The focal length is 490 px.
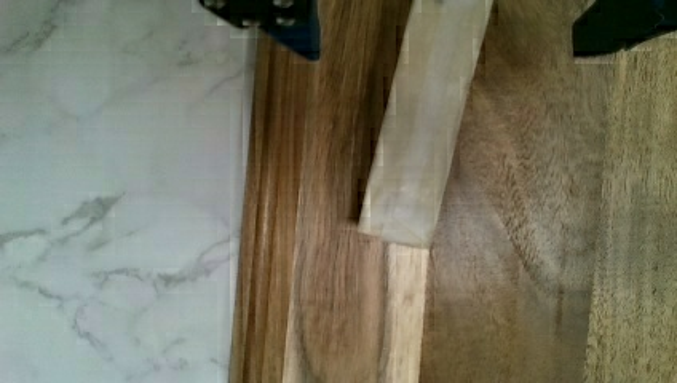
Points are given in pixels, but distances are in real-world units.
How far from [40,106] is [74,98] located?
0.02 metres

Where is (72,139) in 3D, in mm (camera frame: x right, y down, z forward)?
(-149, -26, 270)

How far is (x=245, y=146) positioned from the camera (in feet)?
0.84

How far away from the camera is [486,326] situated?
0.750ft

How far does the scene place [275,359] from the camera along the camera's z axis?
0.24 meters

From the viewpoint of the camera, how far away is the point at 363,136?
9.26 inches

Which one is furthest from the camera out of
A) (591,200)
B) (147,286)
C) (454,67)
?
(147,286)

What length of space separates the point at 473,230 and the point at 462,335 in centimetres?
4.9

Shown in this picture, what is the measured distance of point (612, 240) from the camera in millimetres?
223

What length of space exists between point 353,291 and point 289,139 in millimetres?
79

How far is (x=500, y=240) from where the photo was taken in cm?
22.8

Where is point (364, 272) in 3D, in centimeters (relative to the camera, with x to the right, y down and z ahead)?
(0.9, 4.1, 23.5)

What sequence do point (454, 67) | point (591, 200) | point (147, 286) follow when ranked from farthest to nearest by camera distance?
point (147, 286)
point (591, 200)
point (454, 67)

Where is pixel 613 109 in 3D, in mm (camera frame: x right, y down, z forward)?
(121, -35, 223)

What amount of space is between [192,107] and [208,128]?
0.01m

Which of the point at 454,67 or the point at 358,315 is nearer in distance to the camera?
the point at 454,67

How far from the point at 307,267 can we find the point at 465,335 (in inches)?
3.18

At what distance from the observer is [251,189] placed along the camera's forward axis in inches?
9.63

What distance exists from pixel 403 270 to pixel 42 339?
20.3 centimetres

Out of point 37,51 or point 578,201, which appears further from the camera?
point 37,51

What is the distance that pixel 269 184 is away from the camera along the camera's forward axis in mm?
242

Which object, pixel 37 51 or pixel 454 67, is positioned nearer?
pixel 454 67

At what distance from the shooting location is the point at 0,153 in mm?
275
